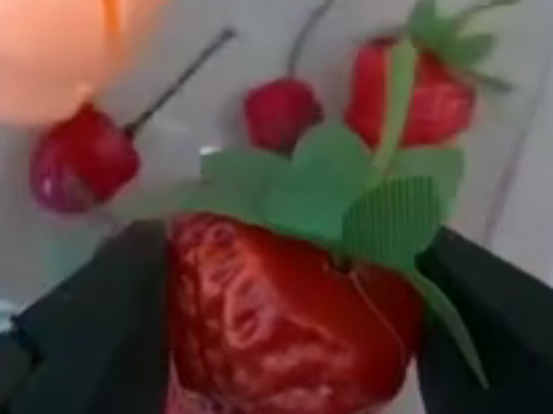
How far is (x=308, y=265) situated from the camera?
103 mm

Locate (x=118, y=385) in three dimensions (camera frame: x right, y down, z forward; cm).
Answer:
(-1.3, 1.5, 7.3)

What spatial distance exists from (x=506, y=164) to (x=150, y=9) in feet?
0.442

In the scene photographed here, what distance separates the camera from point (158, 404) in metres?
0.097

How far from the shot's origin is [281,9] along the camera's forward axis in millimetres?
266

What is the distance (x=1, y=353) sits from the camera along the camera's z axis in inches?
2.79

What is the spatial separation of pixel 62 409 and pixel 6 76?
0.493 feet

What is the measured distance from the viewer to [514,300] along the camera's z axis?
0.086 m

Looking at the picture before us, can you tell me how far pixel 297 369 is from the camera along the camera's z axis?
100mm

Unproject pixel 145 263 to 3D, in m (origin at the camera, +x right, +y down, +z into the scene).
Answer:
(-0.014, 0.006, 0.092)

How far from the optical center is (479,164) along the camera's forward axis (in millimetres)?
286

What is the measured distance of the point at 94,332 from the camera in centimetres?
7.5

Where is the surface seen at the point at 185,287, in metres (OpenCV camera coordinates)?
(-0.011, 0.009, 0.102)

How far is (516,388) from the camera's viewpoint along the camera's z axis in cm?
7.9
